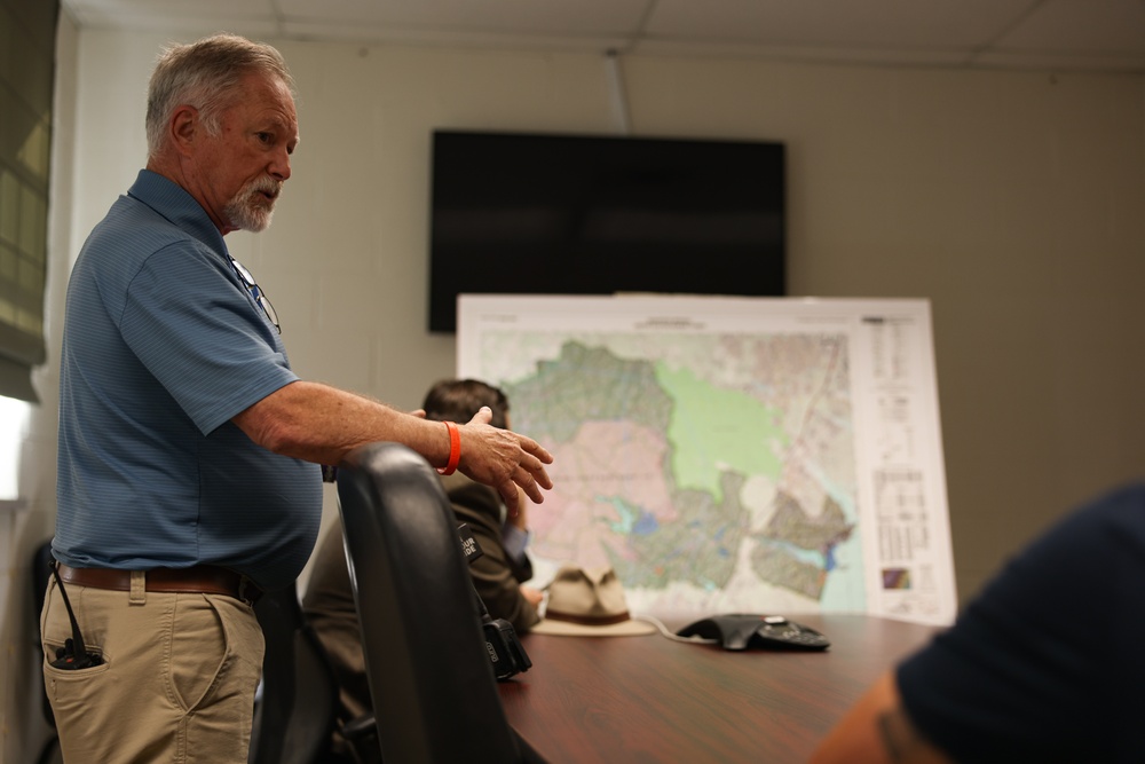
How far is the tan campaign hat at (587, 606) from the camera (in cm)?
230.3
